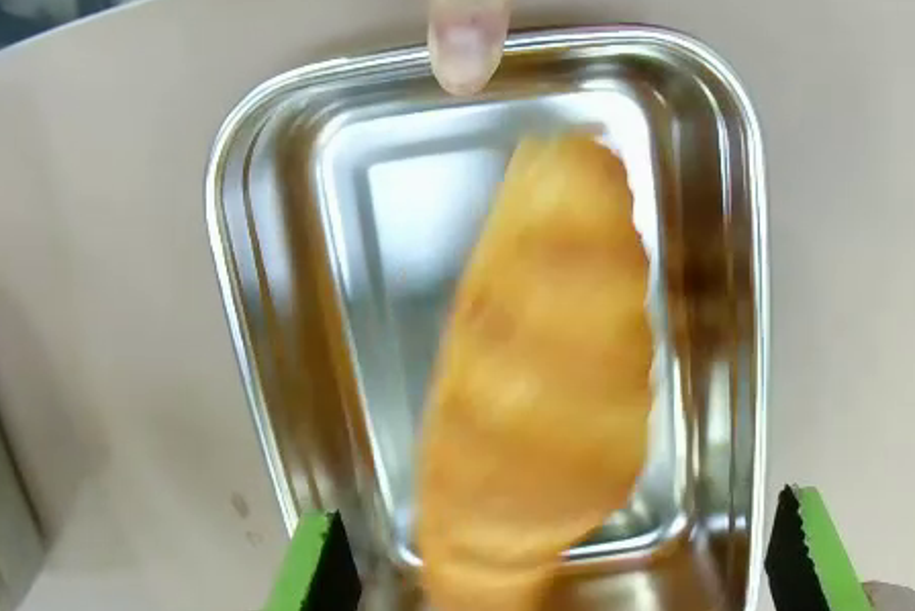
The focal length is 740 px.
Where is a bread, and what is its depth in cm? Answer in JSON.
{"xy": [536, 377], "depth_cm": 16.7}
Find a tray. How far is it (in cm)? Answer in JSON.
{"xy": [744, 231], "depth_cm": 16.7}
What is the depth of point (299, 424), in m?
0.197
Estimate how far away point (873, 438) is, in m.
0.244
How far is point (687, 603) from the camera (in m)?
0.222
